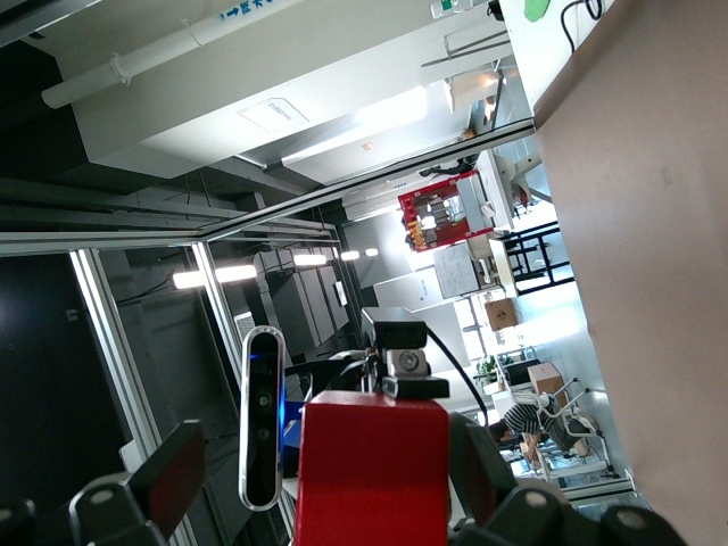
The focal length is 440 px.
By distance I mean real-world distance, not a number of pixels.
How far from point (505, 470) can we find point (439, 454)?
0.07 metres

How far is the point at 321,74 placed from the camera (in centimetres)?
273.6

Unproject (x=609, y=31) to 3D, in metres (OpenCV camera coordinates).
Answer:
(0.398, -0.401, 0.717)

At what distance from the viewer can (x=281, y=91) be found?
9.274ft

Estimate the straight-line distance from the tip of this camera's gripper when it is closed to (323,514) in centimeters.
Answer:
3.9

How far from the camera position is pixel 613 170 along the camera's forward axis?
0.86 m

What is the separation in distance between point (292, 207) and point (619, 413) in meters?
1.20

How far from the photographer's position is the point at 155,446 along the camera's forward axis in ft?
3.41

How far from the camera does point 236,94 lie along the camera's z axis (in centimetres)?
280.6

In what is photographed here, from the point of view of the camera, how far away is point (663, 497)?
3.715 feet

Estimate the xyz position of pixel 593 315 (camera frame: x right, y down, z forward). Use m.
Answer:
(0.667, 0.120, 1.291)

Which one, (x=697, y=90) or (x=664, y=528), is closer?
(x=664, y=528)

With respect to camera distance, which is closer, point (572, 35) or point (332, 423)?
point (332, 423)

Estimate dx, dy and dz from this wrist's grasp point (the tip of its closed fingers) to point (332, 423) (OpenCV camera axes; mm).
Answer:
(-4, 3, 20)

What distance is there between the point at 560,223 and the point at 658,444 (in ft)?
2.16

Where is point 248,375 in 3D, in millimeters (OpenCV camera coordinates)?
(-96, 82, 356)

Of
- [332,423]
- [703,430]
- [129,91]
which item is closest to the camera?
[332,423]

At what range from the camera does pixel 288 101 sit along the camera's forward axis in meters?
3.01

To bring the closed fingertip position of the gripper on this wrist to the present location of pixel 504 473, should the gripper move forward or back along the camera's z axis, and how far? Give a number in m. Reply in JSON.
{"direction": "back", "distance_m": 0.047}

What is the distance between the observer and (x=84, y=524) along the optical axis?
0.10 meters

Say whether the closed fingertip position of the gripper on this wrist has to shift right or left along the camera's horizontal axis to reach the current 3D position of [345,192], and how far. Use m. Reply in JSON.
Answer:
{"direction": "left", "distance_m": 0.059}

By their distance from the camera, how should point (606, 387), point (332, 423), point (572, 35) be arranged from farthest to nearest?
point (606, 387) → point (572, 35) → point (332, 423)

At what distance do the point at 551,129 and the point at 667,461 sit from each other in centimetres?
87.0

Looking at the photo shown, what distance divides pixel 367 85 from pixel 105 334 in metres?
2.59

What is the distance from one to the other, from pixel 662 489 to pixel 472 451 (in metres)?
1.33

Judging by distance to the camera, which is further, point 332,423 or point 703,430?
point 703,430

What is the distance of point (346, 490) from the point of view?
178 millimetres
